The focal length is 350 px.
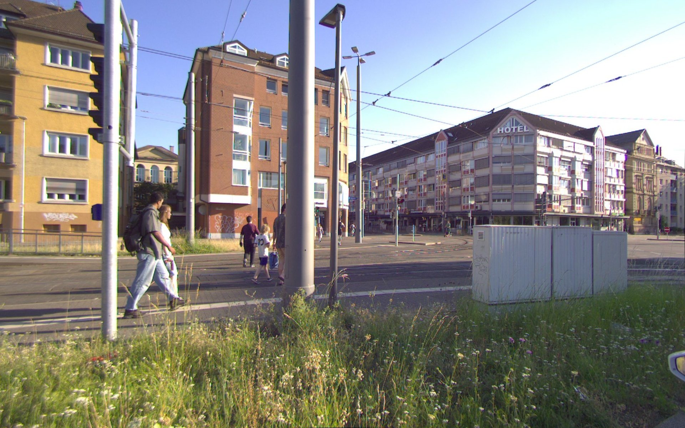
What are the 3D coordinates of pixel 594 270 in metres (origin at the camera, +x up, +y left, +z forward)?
(-0.84, -4.06, 5.73)

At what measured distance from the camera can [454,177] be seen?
216 ft

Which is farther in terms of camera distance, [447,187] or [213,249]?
[447,187]

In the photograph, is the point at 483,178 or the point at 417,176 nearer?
the point at 483,178

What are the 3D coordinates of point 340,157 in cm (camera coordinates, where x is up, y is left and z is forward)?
(686, 50, 4252)

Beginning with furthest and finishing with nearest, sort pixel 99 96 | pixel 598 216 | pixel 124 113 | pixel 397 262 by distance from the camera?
pixel 598 216 > pixel 397 262 > pixel 124 113 > pixel 99 96

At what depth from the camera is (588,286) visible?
5.66m

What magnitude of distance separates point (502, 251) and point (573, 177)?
69084 mm

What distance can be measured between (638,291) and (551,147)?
62594 millimetres

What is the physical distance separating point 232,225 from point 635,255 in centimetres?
3041

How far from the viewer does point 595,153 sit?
2583 inches

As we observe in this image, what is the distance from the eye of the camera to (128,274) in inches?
199

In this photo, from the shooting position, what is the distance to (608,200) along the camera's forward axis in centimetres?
6825

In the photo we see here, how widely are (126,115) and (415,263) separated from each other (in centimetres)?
925

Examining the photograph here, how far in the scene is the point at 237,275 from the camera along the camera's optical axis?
9.03m

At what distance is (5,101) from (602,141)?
87.0 m

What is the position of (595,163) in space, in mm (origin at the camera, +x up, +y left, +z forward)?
(9539, -46792, 65522)

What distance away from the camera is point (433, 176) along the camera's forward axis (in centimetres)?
7056

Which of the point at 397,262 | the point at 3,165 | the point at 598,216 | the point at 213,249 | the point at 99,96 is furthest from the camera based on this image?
the point at 598,216

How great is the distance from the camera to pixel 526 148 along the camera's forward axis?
2230 inches

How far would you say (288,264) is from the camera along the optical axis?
4373mm

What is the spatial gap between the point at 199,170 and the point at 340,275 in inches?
1099

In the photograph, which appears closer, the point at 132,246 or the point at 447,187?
the point at 132,246
